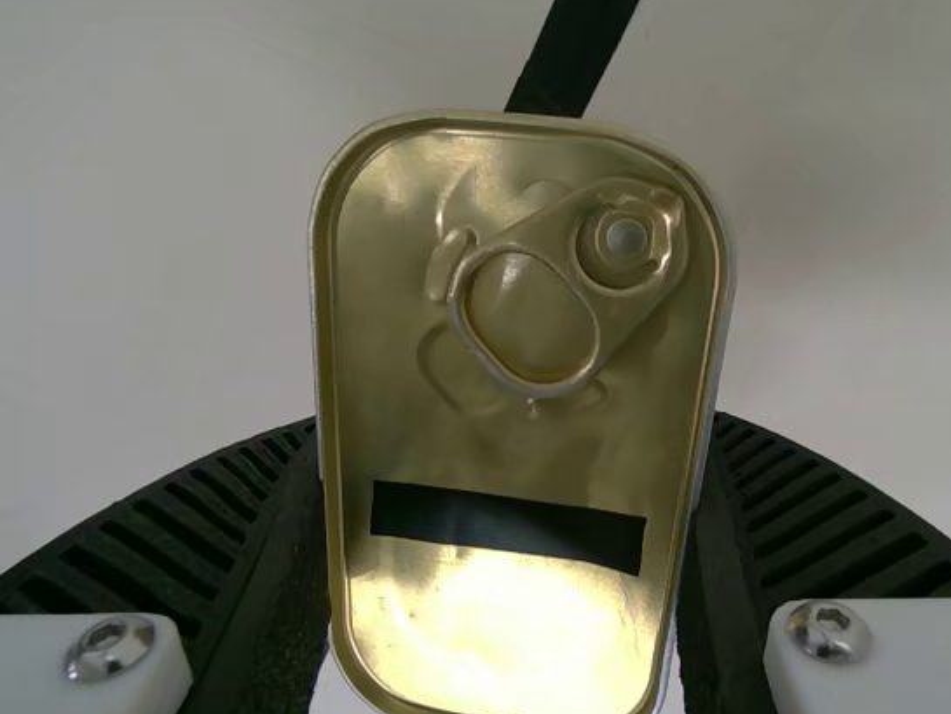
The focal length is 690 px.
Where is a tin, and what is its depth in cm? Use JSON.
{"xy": [526, 439], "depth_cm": 9.3}
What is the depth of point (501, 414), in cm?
9.3
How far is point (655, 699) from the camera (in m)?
0.099
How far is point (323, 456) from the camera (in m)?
0.096
